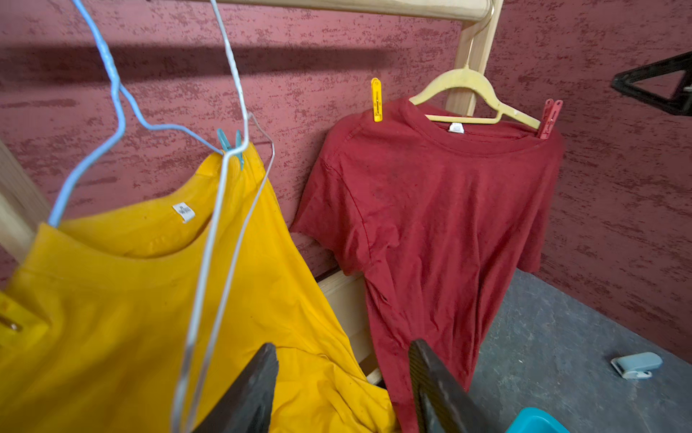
In the gripper's forward direction, the gap from the tips to the yellow clothespin at (376, 84) measures 339 millimeters.
The separation between the fingertips and the yellow shirt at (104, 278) measures 145 millimeters.
Viewed through the wrist-mounted camera, the yellow clothespin at (376, 84) is displaced vertically from the gripper's boresight by 86 millimeters up.
The yellow clothespin at (376, 84) is positioned to the gripper's right.
